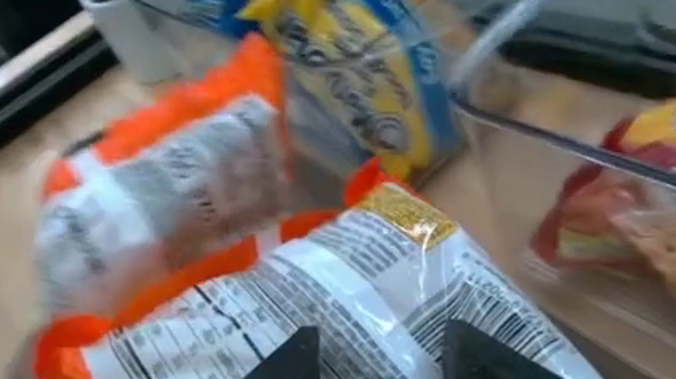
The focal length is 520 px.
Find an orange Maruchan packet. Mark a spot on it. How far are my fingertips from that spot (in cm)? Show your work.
Where the fingertips would meet: at (386, 356), depth ≈ 10.9 cm
Orange Maruchan packet: at (175, 186), depth ≈ 15.5 cm
Forward = object depth − fingertip depth = 15.5 − 10.9 = 4.6 cm
Right of the fingertips ≈ -5.9 cm
Down from the fingertips ≈ -4.3 cm
Total distance = √(forward² + right² + down²) = √(4.6² + (-5.9)² + (-4.3)²) = 8.6 cm
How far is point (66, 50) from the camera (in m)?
0.525
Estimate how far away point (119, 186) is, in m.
0.151
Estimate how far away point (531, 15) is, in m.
0.198
